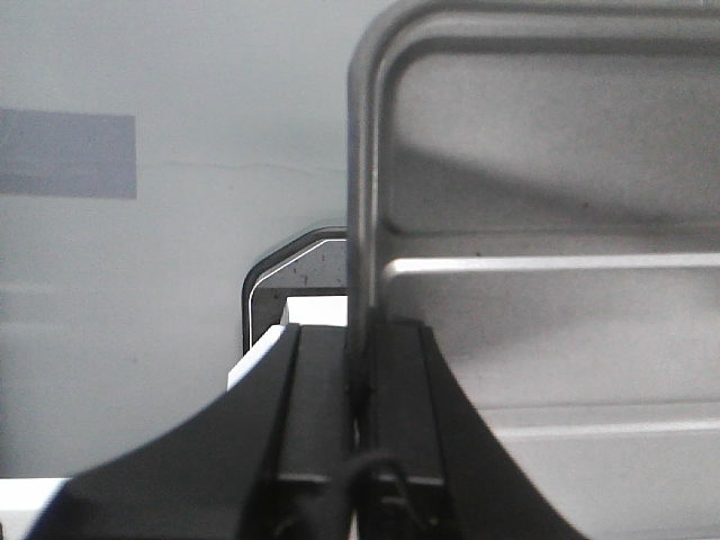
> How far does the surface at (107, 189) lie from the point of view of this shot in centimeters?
The surface at (107, 189) sits about 95.9 centimeters away.
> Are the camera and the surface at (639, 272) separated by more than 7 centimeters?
yes
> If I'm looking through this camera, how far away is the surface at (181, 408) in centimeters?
Estimated at 105.1 centimeters.
